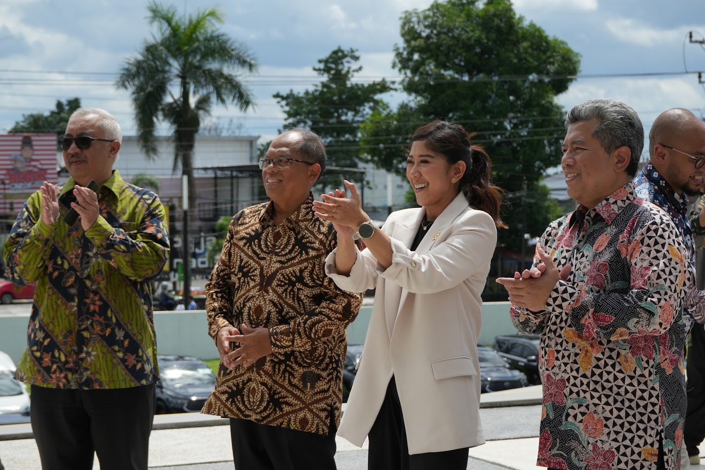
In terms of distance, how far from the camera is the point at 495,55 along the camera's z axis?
29.8 meters

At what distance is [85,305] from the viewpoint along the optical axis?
11.6 feet

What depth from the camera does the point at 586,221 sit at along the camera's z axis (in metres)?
2.71

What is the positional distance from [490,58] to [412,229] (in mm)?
27816

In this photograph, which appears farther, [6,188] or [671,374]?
[6,188]

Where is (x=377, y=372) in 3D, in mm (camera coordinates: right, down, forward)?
(98, 528, 2999)

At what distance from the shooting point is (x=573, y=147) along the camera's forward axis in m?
2.65

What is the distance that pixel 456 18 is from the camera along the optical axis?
2967 centimetres

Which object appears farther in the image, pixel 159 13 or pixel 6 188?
pixel 6 188

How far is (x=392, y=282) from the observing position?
3089 mm

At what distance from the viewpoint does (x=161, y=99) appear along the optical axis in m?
29.3

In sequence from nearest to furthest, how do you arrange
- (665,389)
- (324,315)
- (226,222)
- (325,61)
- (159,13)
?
1. (665,389)
2. (324,315)
3. (159,13)
4. (226,222)
5. (325,61)

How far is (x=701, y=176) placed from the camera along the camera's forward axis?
3386 millimetres

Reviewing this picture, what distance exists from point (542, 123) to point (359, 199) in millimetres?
28122

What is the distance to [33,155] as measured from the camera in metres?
37.7

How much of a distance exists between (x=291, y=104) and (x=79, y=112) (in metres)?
43.0

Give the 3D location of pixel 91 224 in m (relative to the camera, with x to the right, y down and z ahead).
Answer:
(-1.13, -0.05, 3.39)

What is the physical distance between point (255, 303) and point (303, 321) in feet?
0.89

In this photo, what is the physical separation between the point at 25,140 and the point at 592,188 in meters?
38.7

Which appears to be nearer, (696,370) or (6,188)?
(696,370)

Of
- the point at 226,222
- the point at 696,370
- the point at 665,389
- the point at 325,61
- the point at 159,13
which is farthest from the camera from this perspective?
the point at 325,61

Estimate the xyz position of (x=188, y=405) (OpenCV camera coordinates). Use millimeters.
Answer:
(-2908, 3015, 13786)

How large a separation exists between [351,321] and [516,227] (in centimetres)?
3003
